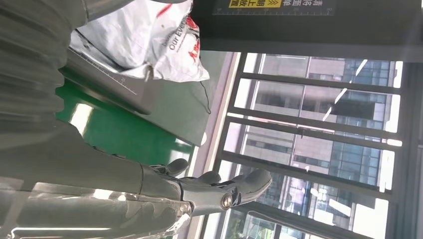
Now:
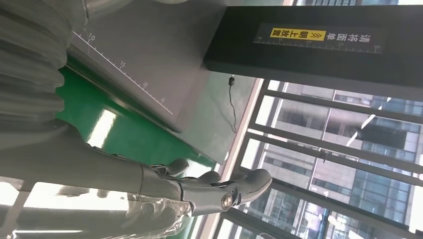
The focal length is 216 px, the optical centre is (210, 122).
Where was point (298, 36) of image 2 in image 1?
[255, 4]
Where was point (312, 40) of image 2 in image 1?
[269, 7]
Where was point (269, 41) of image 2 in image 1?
[228, 11]
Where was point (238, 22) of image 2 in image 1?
out of view
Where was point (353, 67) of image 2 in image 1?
[309, 30]
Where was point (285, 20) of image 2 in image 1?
out of view
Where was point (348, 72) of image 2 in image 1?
[304, 36]
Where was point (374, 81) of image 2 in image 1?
[328, 43]
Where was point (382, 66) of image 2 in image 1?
[335, 27]
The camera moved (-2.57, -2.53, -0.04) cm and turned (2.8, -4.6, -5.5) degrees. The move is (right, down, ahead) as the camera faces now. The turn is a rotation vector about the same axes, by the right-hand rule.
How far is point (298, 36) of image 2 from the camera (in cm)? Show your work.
Same point in image 1: (255, 4)
Lens distortion: small
Without the rotation = (255, 4) rotated by (-2.8, 4.6, 5.5) degrees = (283, 21)
Shift in x = 283 − 298 = -15 px
Pixels from centre = 283 − 210 = 73 px
Depth = (focal length × move right − pixels from centre × move ahead) / shift = (216 × (-2.57) − 73 × (-0.04)) / (-15) = (-555.12 − (-2.92)) / (-15) = -552.2 / (-15) = 36.8 cm
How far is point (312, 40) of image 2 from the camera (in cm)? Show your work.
Same point in image 1: (269, 7)
Lens distortion: small
Without the rotation = (269, 7) rotated by (-2.8, 4.6, 5.5) degrees = (297, 24)
Shift in y = 24 − 40 = -16 px
Pixels from centre = 24 − 122 = -98 px
Depth = (focal length × move down − pixels from centre × move ahead) / shift = (216 × (-2.53) − (-98) × (-0.04)) / (-16) = (-546.48 − 3.92) / (-16) = -550.4 / (-16) = 34.4 cm
